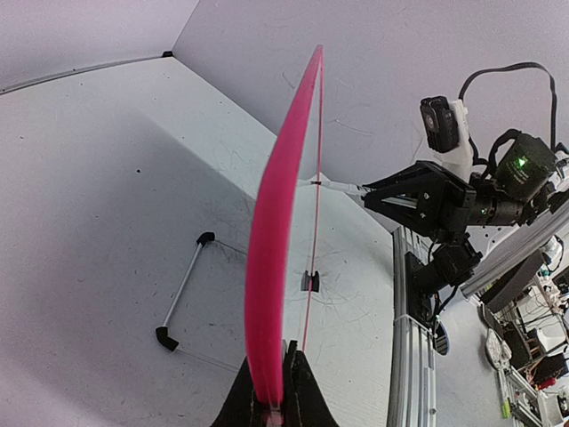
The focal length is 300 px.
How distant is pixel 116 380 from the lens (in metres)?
0.203

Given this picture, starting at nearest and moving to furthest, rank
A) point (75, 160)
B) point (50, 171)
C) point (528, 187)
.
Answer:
point (528, 187)
point (50, 171)
point (75, 160)

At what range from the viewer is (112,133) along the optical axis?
0.383 metres

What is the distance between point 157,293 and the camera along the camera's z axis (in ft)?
0.930

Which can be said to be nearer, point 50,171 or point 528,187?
point 528,187

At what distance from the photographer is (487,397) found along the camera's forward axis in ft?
1.631

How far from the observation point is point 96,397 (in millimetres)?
183

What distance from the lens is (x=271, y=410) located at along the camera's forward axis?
0.062m

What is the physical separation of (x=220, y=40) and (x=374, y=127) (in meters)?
0.420

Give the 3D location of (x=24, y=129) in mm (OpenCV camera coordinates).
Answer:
(-325, -101, 287)

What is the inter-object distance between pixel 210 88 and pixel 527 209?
0.651 metres

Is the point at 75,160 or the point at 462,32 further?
the point at 462,32

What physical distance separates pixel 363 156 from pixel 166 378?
0.611 m

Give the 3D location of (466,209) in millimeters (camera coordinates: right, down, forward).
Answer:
(185, 1, 257)

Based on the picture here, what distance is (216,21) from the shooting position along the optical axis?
0.626 metres

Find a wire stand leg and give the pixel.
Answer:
[182, 289]

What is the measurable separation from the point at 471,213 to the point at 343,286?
246 mm

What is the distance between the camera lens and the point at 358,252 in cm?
56.4
